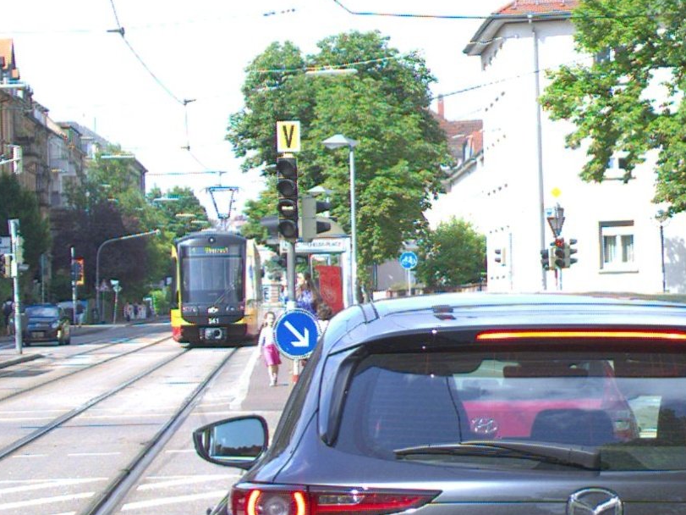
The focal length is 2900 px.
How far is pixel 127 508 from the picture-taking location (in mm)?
20563

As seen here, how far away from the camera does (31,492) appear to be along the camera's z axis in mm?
22620

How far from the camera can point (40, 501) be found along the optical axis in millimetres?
21644

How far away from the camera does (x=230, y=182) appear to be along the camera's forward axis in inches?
1530

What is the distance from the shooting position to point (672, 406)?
8186mm
